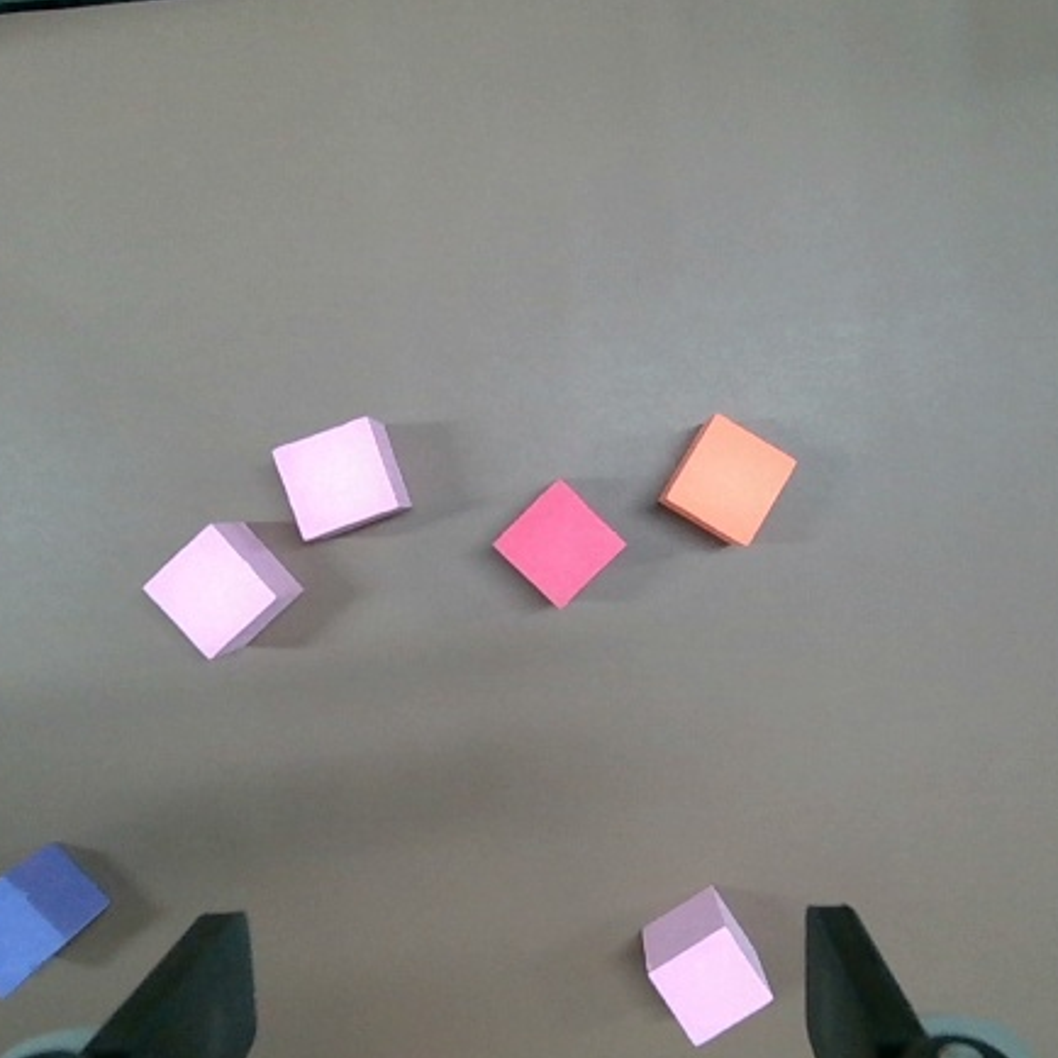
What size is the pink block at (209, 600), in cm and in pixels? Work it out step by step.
Actual size ≈ 7.1 cm
Edge pixels: (179, 628), (265, 549)
Size in pixels = sqrt((265 - 179)^2 + (628 - 549)^2) = 117 px
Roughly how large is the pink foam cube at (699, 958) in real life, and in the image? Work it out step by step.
Actual size ≈ 8.0 cm
Edge pixels: (671, 913), (738, 1020)
Size in pixels = sqrt((738 - 671)^2 + (1020 - 913)^2) = 126 px
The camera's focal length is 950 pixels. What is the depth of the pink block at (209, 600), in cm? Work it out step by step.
Distance = focal length * actual size / size in pixels = 950 * 7.1 / 117 = 57.6 cm
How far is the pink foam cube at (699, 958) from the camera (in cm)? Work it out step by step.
Distance = focal length * actual size / size in pixels = 950 * 8.0 / 126 = 60.3 cm
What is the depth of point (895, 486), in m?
0.64
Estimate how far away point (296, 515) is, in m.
0.64
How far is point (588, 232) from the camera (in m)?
0.63
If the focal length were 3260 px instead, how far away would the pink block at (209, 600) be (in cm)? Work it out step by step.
Distance = focal length * actual size / size in pixels = 3260 * 7.1 / 117 = 197.8 cm
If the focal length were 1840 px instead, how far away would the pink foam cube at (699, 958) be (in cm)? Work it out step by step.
Distance = focal length * actual size / size in pixels = 1840 * 8.0 / 126 = 116.8 cm
